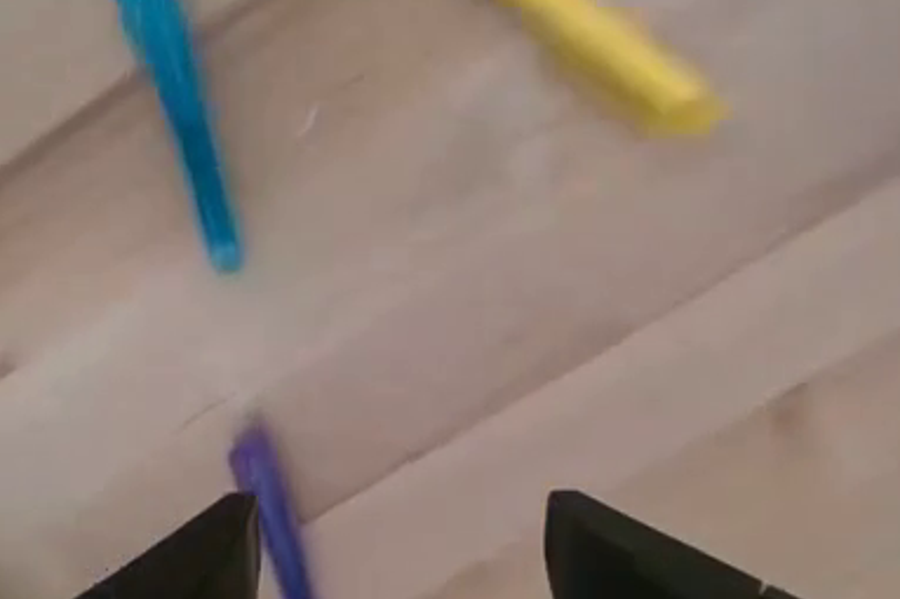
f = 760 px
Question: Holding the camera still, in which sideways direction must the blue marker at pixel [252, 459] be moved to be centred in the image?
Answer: right

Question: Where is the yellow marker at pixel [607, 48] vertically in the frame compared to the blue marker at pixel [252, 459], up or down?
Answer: up

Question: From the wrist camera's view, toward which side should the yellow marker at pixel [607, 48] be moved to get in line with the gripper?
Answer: left

